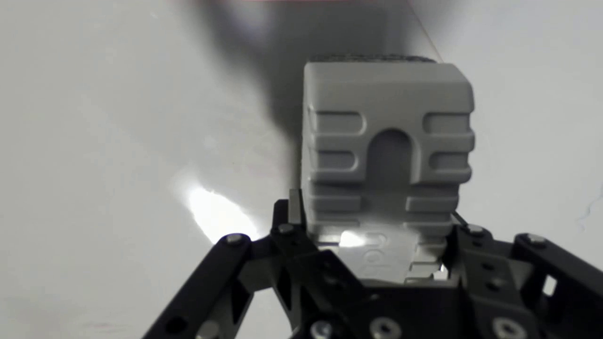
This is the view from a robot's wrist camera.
Estimate how far from the lens the surface at (479,207) is.
0.238 m.
Please tell me the depth of the surface at (376,131) as seen from the camera.
0.109 m.
Which is closer to the camera if you compare the surface at (111,140) and the surface at (19,308)?
The surface at (111,140).
Range to the surface at (48,184)?
0.195 m.
what is distance between the surface at (479,207) and the surface at (376,131)
0.173 m.
Of the surface at (101,218) and the surface at (148,101), which lies nearer to the camera?
The surface at (148,101).
Distance of the surface at (101,218) relative to the surface at (148,101)?
0.089 m.
From the surface at (48,184), how far is the surface at (19,308)?
0.110 m.
